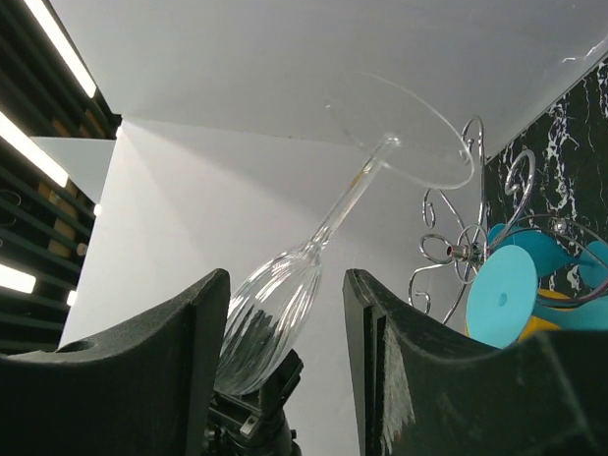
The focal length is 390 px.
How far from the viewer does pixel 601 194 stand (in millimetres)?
604

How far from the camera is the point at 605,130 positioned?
2.014ft

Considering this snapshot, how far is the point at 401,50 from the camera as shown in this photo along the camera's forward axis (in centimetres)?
71.7

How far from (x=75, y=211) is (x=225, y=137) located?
8.012ft

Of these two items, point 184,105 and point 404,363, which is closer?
point 404,363

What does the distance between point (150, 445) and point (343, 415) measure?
2.728ft

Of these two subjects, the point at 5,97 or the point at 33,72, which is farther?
the point at 33,72

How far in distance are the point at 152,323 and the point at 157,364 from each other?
0.72 inches

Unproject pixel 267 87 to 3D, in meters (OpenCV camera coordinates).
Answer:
(-0.079, -0.304, 0.842)

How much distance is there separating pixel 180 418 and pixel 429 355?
0.191 feet

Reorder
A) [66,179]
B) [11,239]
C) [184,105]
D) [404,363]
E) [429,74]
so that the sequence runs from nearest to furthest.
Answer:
[404,363]
[429,74]
[184,105]
[11,239]
[66,179]

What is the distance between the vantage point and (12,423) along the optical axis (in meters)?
0.040

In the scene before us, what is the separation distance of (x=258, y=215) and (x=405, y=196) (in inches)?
14.71

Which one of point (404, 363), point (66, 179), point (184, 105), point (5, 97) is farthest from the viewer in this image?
point (66, 179)

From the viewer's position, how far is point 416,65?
0.746 m

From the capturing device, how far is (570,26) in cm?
62.4

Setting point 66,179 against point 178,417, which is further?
point 66,179

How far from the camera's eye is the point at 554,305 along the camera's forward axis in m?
0.336

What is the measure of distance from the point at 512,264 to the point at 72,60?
2927 mm

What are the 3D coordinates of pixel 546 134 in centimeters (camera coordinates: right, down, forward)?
(48.3, -18.7, 76.1)

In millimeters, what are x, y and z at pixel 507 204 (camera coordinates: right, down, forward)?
(459, -52, 865)

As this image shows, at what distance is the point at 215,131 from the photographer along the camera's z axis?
986 millimetres

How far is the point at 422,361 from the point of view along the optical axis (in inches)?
2.28
